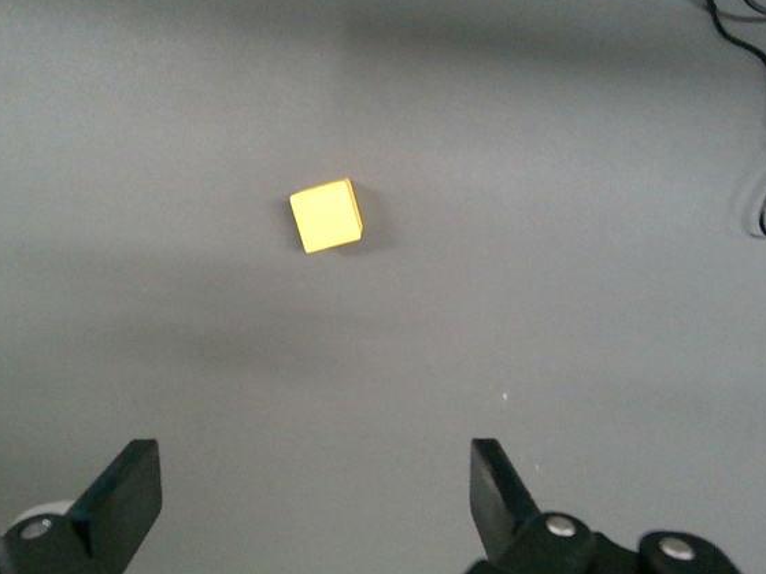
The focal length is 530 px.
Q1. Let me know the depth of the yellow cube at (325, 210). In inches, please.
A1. 17 inches

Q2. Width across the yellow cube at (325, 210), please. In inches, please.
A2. 2 inches

